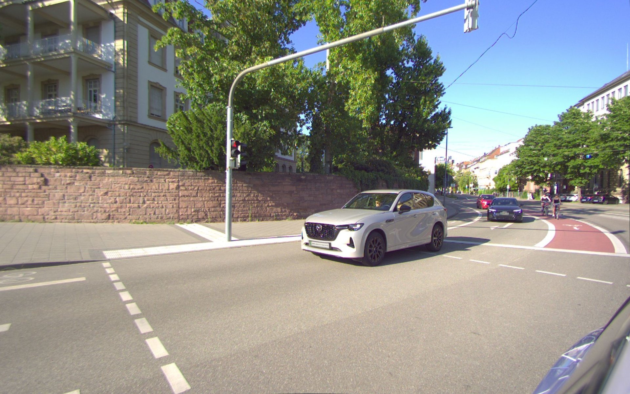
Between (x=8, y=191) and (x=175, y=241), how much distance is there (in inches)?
343

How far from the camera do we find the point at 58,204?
43.5ft

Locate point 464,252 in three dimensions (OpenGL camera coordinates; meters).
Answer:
(4.02, -1.50, -8.50)

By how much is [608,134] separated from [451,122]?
25062 millimetres

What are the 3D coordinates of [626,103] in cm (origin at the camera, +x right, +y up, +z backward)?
(3719, 1018, -3834)

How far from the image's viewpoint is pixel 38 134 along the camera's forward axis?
27.9 meters

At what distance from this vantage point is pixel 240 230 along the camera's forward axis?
12410 mm

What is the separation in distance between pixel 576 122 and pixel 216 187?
6195 cm

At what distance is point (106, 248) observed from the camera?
8.56 m

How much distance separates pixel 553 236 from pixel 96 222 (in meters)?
17.7

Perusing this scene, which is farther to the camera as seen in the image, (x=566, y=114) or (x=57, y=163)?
(x=566, y=114)

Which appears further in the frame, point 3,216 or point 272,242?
point 3,216

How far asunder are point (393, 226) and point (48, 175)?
1383 cm

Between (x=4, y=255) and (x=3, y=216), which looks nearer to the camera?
(x=4, y=255)

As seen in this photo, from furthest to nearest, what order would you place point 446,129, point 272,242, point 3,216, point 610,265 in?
point 446,129, point 3,216, point 272,242, point 610,265

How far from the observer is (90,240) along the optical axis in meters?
9.50

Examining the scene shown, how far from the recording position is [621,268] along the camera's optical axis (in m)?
6.77

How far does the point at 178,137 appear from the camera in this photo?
13.9 meters

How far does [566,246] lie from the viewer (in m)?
9.46

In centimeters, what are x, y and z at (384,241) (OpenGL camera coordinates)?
(165, -104, -728)

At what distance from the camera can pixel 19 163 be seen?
516 inches

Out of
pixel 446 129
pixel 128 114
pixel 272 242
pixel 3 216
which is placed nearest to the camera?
pixel 272 242

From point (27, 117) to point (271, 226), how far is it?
22739 mm
